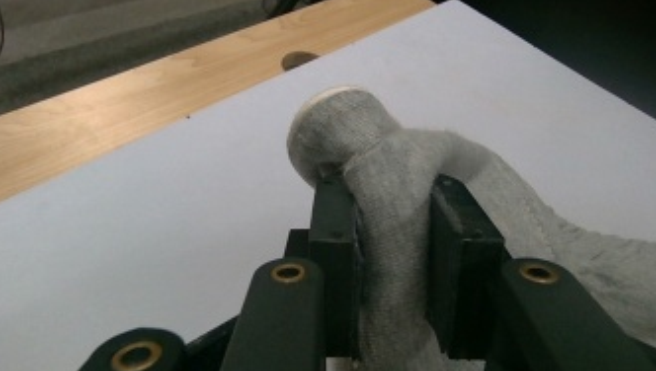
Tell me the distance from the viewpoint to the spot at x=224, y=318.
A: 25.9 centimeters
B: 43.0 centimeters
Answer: A
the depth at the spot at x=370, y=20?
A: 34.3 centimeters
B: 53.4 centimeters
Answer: B
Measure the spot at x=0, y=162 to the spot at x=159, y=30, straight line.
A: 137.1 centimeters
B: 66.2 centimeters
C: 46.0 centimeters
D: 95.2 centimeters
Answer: A
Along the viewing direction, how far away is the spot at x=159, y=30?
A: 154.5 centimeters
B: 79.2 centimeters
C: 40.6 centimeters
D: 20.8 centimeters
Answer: A
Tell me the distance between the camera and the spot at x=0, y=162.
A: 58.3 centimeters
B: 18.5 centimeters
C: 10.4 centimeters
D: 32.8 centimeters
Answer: D
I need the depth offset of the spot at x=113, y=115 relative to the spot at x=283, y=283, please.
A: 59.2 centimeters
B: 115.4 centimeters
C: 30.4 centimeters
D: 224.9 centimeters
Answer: C
